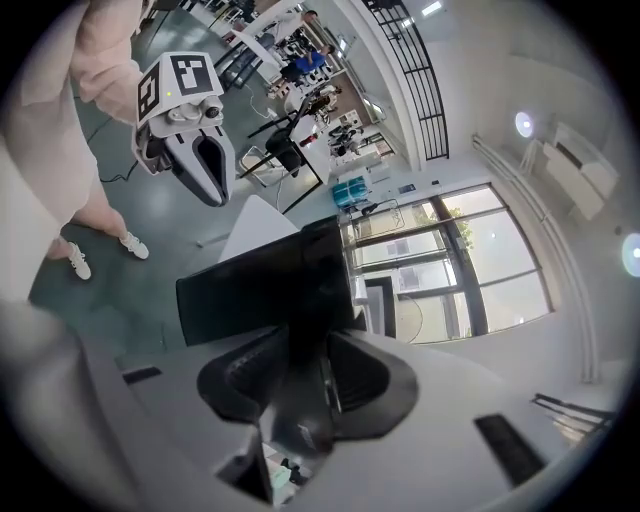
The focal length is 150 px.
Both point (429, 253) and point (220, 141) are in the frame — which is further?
point (429, 253)

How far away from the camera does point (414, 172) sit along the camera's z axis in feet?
12.323

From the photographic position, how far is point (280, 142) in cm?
130.3

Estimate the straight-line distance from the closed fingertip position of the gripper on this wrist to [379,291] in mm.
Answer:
256

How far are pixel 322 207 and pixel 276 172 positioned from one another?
4.756ft

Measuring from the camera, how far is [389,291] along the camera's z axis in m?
0.309

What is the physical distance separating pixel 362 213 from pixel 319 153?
294.3 cm

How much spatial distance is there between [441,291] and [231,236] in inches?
144.51

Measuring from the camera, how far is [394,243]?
3.585 m

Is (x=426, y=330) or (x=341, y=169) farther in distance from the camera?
(x=341, y=169)

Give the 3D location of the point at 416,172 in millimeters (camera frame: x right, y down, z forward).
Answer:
(3162, -2428, 3707)

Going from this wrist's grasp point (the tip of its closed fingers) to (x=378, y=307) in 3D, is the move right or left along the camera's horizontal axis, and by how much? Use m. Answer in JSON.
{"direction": "right", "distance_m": 0.156}

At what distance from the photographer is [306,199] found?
2.735m

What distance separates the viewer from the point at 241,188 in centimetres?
149.9

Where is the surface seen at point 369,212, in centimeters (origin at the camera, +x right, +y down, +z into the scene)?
(169.8, -118.8, 419.3)

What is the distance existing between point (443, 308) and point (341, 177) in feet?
15.069

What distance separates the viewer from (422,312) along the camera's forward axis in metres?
2.552

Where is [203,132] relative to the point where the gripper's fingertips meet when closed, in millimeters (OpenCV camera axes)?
(-131, -207, 30)

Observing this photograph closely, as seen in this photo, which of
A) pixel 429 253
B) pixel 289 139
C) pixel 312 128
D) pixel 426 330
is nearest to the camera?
pixel 289 139

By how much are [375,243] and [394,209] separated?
3.989 ft

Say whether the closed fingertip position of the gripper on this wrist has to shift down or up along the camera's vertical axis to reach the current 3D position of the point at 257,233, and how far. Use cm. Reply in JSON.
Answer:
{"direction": "up", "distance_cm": 14.1}

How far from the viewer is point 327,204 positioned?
11.639ft

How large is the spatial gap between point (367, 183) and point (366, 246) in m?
1.898

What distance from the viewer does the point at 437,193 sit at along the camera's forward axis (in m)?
3.275

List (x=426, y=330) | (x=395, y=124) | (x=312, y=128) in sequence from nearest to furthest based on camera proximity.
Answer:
(x=312, y=128) → (x=426, y=330) → (x=395, y=124)

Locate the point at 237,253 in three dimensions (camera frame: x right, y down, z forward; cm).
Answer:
(-29.0, 0.2, 55.8)

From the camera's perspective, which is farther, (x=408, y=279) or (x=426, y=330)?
(x=408, y=279)
